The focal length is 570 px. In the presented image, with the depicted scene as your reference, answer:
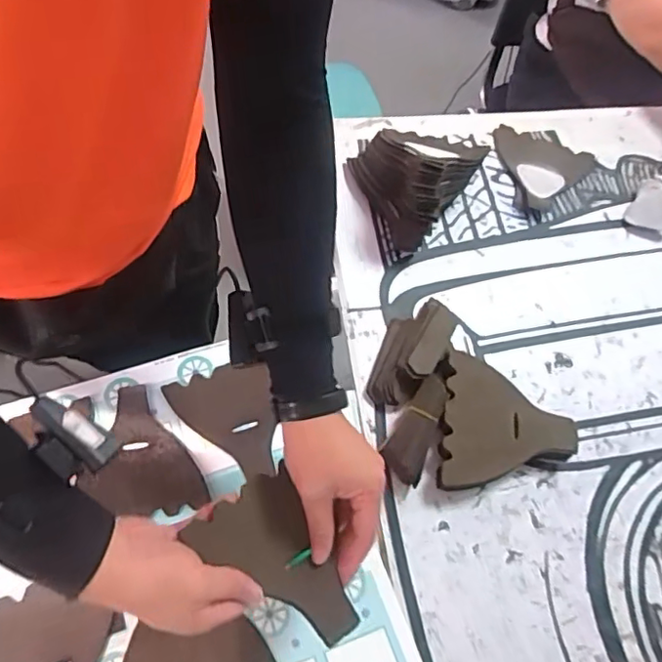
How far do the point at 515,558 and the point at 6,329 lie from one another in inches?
21.82

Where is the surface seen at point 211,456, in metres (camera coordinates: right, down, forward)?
(-0.133, 0.133, 0.623)

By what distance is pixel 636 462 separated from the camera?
690mm

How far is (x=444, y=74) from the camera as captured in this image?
7.566ft

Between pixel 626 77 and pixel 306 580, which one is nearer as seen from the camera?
pixel 306 580

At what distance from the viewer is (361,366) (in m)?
0.687

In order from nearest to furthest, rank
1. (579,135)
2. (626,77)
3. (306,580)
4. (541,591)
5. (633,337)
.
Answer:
(306,580) < (541,591) < (633,337) < (579,135) < (626,77)

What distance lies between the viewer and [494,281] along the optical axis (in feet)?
2.471

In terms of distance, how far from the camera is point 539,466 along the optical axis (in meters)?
0.669

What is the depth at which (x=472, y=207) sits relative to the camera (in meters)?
0.807

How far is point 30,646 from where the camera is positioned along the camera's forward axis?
0.540 m

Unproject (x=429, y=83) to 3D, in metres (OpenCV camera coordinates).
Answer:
(0.394, -1.034, 2.345)

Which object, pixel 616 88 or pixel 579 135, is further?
pixel 616 88

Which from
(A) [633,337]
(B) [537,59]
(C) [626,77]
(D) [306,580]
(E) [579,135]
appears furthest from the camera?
(B) [537,59]

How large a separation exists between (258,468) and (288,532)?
0.122 m

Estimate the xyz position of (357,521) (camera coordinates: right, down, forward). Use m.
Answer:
(0.019, 0.154, 0.486)

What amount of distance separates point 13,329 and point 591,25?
1.170 metres

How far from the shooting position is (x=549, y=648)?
0.598m

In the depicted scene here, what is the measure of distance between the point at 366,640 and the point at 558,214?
60.6cm

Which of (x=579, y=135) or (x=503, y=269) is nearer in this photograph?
(x=503, y=269)

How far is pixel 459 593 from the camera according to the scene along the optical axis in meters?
0.602

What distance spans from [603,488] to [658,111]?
2.117 feet

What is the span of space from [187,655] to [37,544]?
24.3 cm
